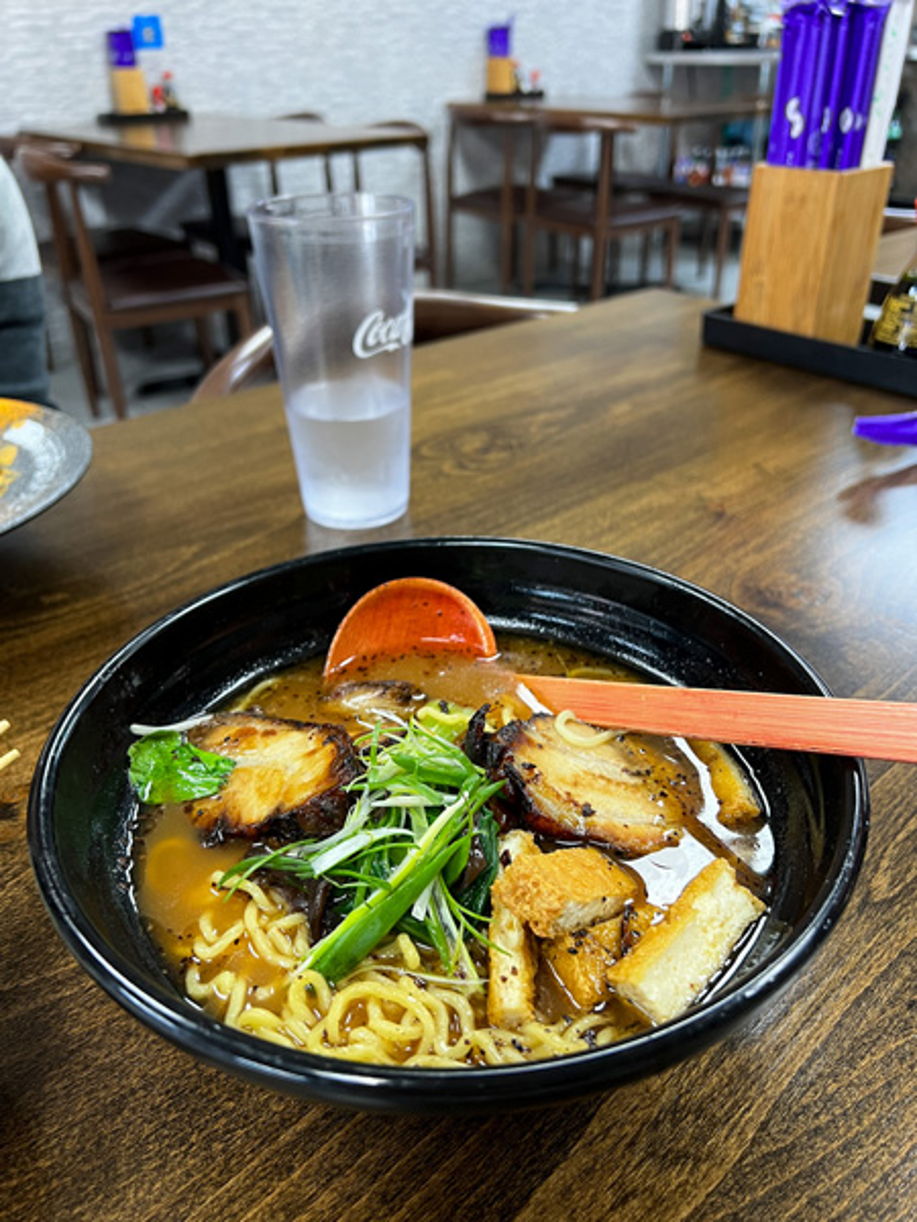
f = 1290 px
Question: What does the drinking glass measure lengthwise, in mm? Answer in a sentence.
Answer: I'd say 134 millimeters.

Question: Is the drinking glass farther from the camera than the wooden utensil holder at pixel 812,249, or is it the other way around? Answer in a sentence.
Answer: The wooden utensil holder is deeper.

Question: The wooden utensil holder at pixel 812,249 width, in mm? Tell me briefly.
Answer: roughly 90 millimeters

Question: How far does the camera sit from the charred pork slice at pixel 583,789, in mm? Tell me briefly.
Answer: 357 millimeters.

